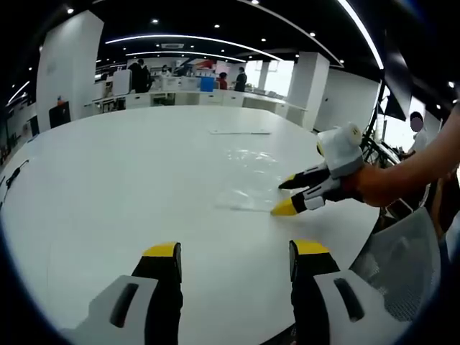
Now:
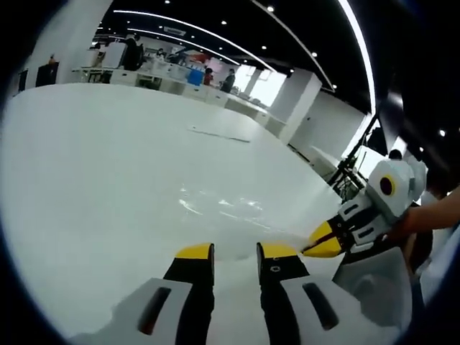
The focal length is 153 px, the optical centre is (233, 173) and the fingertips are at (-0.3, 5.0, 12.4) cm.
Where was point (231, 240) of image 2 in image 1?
[260, 227]
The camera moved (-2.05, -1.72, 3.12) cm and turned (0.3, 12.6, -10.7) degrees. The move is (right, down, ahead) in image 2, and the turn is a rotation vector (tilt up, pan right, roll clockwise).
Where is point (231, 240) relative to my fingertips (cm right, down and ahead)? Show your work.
Same point in image 1: (260, 227)
Lens distortion: too large to triangulate
Depth ≈ 22.6 cm
Right of the camera ≈ -0.5 cm
Down from the camera ≈ 10.6 cm
Offset = (right, down, depth) - fingertips = (-0.5, 10.6, 22.6) - (-0.3, 5.0, 12.4) = (-0.2, 5.6, 10.2) cm
Between the fingers? no
